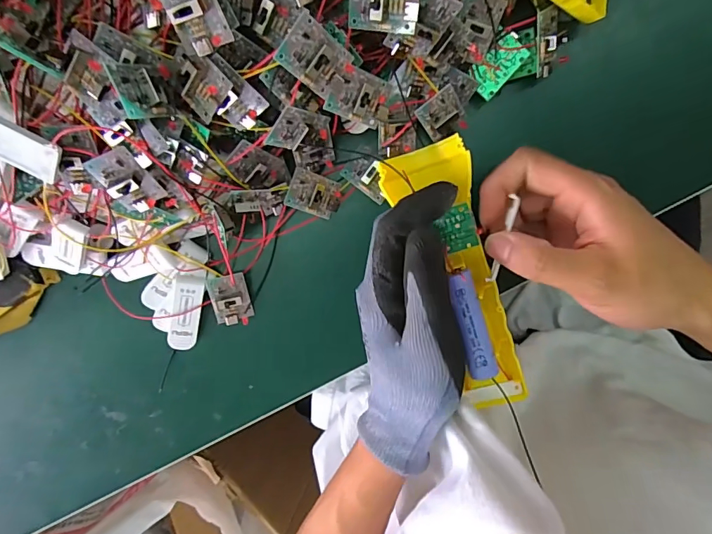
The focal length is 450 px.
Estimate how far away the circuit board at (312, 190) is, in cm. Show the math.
Edge pixels: (289, 185), (339, 203)
Real size ~ 3.6 cm
Size in the image = sqrt((339 - 289)**2 + (203 - 185)**2) = 53 px
Depth = focal length * real size / size in the image = 450 * 3.6 / 53 = 30.6 cm
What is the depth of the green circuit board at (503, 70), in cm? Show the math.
Edge pixels: (522, 44), (476, 90)
Real size ~ 3.9 cm
Size in the image = sqrt((522 - 476)**2 + (90 - 44)**2) = 65 px
Depth = focal length * real size / size in the image = 450 * 3.9 / 65 = 27.0 cm
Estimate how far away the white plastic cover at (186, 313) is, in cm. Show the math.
Edge pixels: (190, 275), (181, 351)
Real size ~ 5.5 cm
Size in the image = sqrt((190 - 181)**2 + (351 - 275)**2) = 77 px
Depth = focal length * real size / size in the image = 450 * 5.5 / 77 = 32.1 cm
